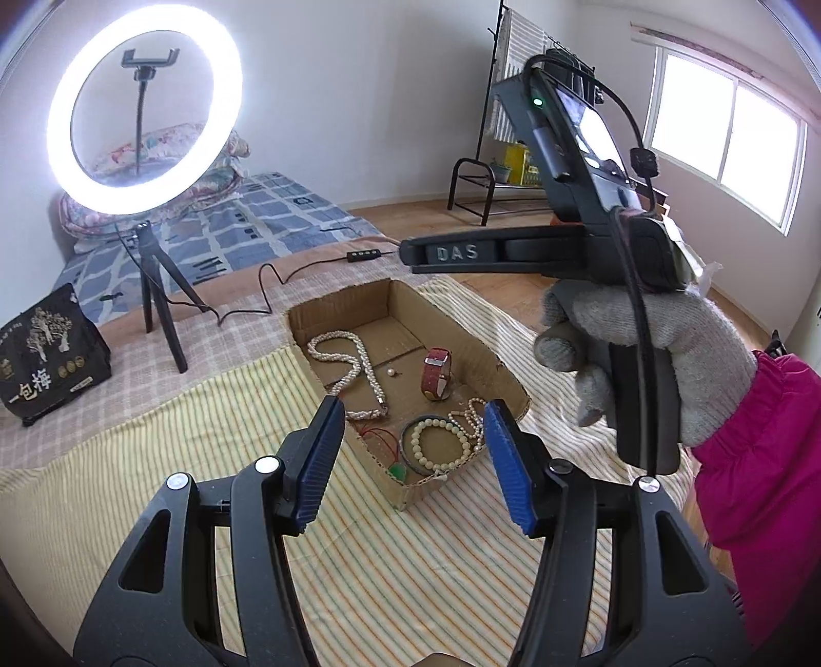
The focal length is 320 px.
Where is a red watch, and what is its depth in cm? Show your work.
Position in the image: (437, 359)
Edges: (432, 400), (440, 348)
Span in pixels = √((440 − 432)² + (400 − 348)²) = 53 px
Physical span ≈ 5.6 cm
Distance from the camera = focal length × physical span ÷ span in pixels = 320 × 5.6 ÷ 53 = 33.8 cm
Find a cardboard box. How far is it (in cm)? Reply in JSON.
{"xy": [397, 325], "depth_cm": 44.7}
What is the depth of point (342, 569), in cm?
19.9
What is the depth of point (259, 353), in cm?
38.2
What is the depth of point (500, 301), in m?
1.172
